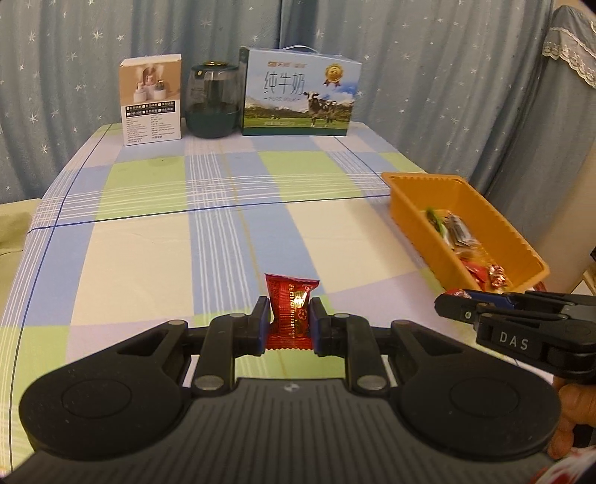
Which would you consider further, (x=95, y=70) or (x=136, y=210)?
(x=95, y=70)

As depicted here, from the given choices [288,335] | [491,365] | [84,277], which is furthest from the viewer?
[84,277]

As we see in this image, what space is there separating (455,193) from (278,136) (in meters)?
0.413

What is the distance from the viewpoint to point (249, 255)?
34.3 cm

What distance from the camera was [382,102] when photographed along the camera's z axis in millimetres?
878

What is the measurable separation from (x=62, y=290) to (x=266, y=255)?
270 mm

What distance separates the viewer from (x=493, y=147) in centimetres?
111.9

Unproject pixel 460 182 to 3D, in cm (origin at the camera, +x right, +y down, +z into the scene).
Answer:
(34.0, -10.5, 47.4)

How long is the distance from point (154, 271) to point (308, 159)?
0.381 metres

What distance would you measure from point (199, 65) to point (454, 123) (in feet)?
3.558

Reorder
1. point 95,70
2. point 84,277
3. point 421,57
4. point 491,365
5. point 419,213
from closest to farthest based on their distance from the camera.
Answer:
point 491,365 → point 84,277 → point 419,213 → point 95,70 → point 421,57

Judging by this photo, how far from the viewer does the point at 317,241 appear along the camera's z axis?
0.382 metres

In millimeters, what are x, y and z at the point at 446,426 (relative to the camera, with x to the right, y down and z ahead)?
(32, 39, 40)

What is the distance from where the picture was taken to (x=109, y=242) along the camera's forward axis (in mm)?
318

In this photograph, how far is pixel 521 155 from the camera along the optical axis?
962mm

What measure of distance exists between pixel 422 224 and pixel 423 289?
0.088m

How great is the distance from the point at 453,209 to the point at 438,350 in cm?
50.9

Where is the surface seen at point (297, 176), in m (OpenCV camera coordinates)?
(0.013, -0.108, 0.500)

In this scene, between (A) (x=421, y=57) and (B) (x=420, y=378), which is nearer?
(B) (x=420, y=378)

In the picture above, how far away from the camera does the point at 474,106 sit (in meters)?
0.939

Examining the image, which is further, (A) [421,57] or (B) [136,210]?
(A) [421,57]

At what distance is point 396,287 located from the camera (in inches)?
13.26

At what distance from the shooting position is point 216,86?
0.517 metres
